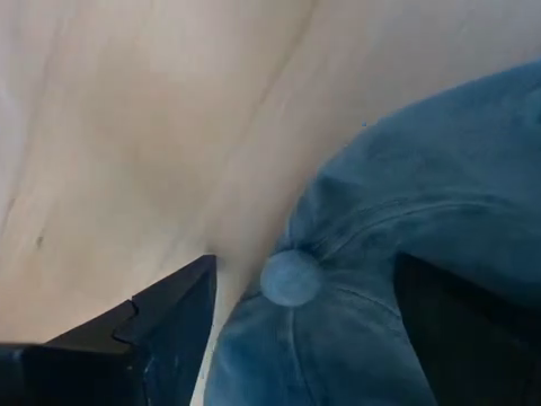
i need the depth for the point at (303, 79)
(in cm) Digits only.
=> 8.5
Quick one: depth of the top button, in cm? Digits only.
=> 9.2
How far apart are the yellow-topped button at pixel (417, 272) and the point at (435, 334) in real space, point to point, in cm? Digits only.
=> No yellow-topped button visible
